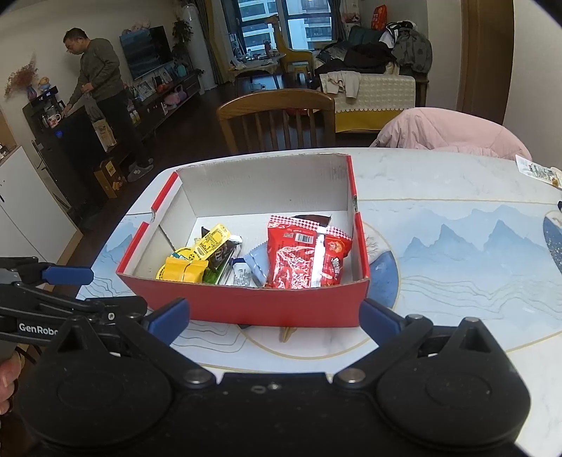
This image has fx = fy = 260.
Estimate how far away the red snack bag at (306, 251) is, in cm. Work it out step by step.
True span ≈ 9.1 cm
Edge pixels: (267, 251), (347, 253)
Apparent span = √((347 - 267)² + (253 - 251)²) = 80 px
Distance = focal length · true span / apparent span = 260 · 9.1 / 80 = 29.6 cm
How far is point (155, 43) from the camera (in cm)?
282.3
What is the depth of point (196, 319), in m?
0.34
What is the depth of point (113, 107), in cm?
169.2
